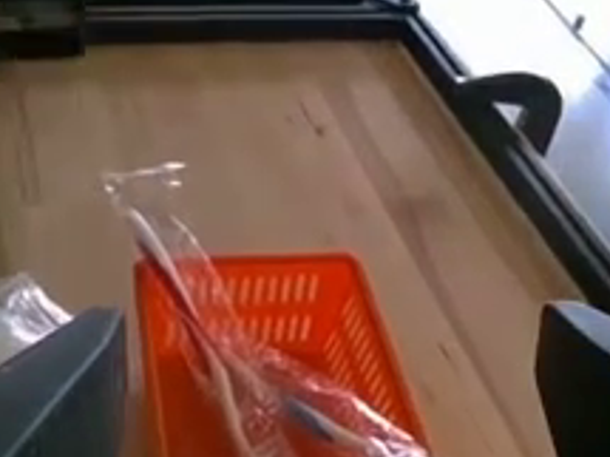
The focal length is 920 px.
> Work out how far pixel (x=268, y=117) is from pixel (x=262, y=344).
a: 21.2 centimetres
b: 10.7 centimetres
a
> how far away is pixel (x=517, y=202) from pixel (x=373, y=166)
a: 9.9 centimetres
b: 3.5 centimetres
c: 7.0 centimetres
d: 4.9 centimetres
a
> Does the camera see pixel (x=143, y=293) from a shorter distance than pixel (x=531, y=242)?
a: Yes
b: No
a
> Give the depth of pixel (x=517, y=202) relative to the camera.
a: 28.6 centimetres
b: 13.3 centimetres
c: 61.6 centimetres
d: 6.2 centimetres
c
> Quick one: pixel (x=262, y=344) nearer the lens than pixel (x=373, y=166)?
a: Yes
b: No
a
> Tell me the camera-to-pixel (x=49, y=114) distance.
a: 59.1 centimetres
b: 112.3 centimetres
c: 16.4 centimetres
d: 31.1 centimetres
a
